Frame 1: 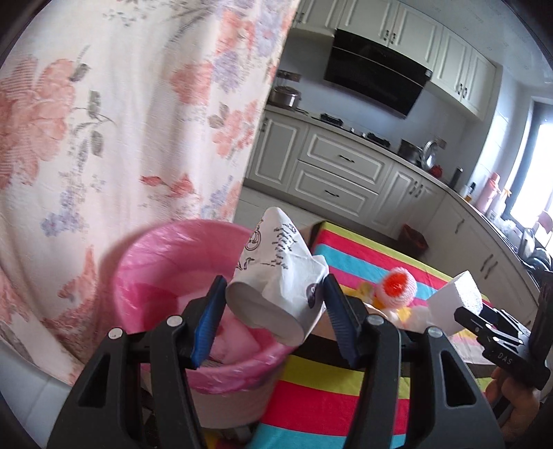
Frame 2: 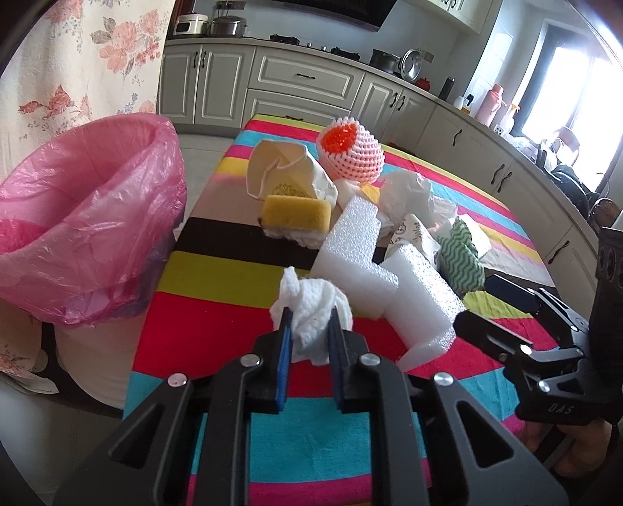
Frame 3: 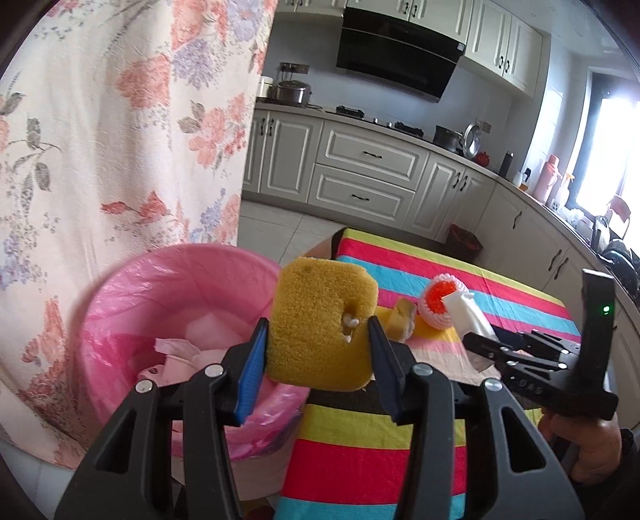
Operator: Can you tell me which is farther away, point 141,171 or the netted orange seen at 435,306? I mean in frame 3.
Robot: netted orange seen at 435,306
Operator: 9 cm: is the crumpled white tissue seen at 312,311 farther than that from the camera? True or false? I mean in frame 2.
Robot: True.
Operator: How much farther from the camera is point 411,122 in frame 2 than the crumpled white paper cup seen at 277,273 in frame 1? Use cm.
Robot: 138.1
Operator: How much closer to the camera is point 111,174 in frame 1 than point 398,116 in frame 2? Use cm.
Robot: 126.4
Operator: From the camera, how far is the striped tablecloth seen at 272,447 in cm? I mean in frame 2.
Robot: 11.5
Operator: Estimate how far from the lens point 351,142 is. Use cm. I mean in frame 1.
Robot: 149.9
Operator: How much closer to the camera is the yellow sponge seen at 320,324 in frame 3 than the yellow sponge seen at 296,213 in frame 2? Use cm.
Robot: 6.3
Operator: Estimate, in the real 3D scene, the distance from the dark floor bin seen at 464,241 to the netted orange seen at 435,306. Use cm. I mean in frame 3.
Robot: 149.8
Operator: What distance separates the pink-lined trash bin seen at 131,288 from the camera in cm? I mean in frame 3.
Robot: 23.7
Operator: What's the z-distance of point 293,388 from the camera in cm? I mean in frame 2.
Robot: 14.6
